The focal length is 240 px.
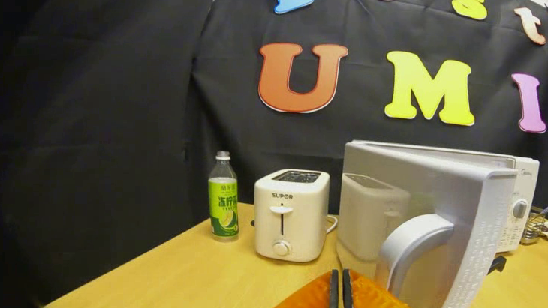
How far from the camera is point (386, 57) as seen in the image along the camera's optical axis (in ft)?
2.316

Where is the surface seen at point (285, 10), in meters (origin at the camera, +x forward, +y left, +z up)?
(0.789, 0.005, 0.636)

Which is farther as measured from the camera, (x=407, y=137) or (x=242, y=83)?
(x=242, y=83)

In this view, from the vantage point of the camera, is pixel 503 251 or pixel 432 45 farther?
pixel 432 45

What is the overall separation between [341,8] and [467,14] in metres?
0.551

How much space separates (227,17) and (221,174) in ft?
2.450

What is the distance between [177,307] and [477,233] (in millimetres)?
337

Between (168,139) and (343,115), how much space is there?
1.922 feet

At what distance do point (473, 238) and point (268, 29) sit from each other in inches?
36.49

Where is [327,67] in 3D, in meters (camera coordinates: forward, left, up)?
(0.752, -0.164, 0.337)

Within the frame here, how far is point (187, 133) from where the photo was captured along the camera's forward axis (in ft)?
2.631

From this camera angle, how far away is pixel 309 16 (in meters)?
0.769

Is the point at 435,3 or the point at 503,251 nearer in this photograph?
the point at 503,251

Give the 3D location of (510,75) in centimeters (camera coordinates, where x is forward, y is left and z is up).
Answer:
(53.8, -86.4, 38.5)

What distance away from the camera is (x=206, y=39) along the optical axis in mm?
803

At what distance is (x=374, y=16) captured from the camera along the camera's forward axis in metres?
0.712

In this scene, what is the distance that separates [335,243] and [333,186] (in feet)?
0.948

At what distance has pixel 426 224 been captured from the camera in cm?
11.7

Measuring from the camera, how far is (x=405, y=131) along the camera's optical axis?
2.246 ft

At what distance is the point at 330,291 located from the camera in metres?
0.107

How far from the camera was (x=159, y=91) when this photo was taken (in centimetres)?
71.0
